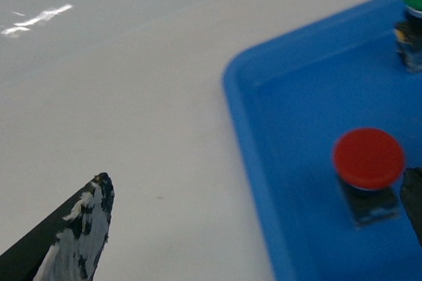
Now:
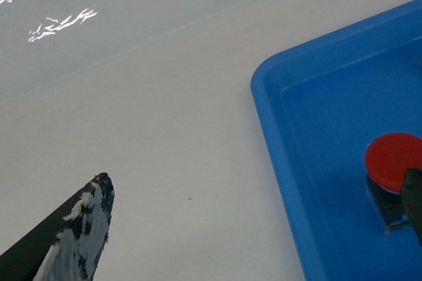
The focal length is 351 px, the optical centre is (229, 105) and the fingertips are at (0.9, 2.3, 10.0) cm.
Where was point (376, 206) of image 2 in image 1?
[346, 202]
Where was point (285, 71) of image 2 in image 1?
[257, 66]
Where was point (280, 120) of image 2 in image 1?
[251, 116]
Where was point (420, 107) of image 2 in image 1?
[390, 102]
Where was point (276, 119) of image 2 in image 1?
[247, 114]
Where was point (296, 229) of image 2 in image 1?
[266, 227]
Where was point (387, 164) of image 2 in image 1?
[355, 160]
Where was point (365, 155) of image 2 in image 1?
[334, 151]
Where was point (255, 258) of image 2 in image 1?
[225, 258]
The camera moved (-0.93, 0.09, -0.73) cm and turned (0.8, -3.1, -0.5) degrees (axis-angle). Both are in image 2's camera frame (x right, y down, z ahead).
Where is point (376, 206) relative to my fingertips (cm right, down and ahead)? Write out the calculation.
Match in image 1: (346, 202)
Lens distortion: small
Without the rotation = (346, 202) rotated by (-0.8, 3.1, 0.5) degrees = (367, 210)
Disparity in x = 367 - 376 = -9 px, too small to triangulate
Depth ~ 23.0 cm
Right of the camera = (x - centre x) * depth / focal length = (376 - 229) * 23.0 / 351 = 9.6 cm
Down from the camera = (y - centre y) * depth / focal length = (206 - 105) * 23.0 / 351 = 6.6 cm
Offset = (right, down, depth) - fingertips = (9.6, 6.6, 23.0) - (0.9, 2.3, 10.0) = (8.7, 4.3, 13.0) cm
Between the fingers? no
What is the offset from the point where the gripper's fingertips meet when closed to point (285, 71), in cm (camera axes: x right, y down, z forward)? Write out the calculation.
Match in image 1: (257, 66)
Lens distortion: small
Without the rotation = (257, 66) rotated by (-0.8, 3.1, 0.5) degrees = (276, 71)
Disparity in x = 276 - 285 = -9 px, too small to triangulate
Depth ~ 34.9 cm
Right of the camera = (x - centre x) * depth / focal length = (285 - 229) * 34.9 / 351 = 5.6 cm
Down from the camera = (y - centre y) * depth / focal length = (71 - 105) * 34.9 / 351 = -3.4 cm
Offset = (right, down, depth) - fingertips = (5.6, -3.4, 34.9) - (0.9, 2.3, 10.0) = (4.7, -5.7, 24.9) cm
Between the fingers? no
